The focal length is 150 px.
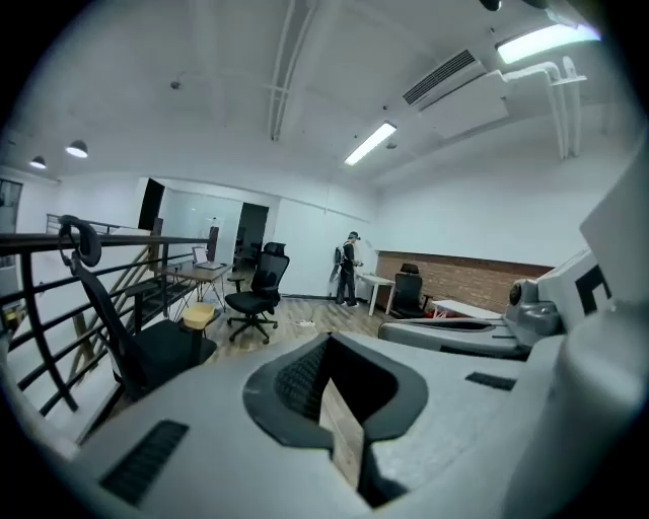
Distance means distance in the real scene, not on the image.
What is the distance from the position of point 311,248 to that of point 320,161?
6.928 feet

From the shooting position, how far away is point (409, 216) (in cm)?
300.6

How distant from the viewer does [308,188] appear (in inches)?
129.52

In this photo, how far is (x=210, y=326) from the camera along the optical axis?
1556mm

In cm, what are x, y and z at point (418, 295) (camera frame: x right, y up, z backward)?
(169.0, -69.9, -253.2)

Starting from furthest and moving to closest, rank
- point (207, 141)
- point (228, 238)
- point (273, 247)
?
point (228, 238) > point (207, 141) > point (273, 247)

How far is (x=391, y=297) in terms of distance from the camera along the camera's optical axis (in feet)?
10.657

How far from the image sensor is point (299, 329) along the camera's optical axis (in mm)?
2066

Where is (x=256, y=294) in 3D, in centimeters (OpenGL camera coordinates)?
(-91.3, -48.4, -187.4)

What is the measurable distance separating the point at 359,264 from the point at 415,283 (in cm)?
129.3

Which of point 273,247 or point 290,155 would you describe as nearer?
point 273,247

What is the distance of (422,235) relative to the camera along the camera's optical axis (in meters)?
2.679

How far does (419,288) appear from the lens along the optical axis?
256.4cm

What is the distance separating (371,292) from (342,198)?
253.0cm

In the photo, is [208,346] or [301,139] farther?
[301,139]

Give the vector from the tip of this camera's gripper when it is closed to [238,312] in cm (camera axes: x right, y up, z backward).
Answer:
(-134.9, -79.8, -199.4)

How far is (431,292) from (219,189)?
19.972 ft

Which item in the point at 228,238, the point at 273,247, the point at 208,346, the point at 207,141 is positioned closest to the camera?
the point at 208,346

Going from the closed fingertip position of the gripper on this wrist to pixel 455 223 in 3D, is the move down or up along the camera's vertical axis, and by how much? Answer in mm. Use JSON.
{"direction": "up", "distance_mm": 616}

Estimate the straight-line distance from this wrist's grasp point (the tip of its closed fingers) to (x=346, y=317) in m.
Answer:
2.937

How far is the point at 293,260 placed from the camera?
11.039ft

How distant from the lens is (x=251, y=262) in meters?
4.859

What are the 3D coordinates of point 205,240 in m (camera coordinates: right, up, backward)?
(-2.123, 0.295, -2.292)

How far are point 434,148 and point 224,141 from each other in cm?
411.9

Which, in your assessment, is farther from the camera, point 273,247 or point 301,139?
point 301,139

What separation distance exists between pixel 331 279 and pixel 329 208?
1.698 meters

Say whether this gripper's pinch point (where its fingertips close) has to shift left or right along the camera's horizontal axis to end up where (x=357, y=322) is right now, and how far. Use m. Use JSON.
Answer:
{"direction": "right", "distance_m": 0.559}
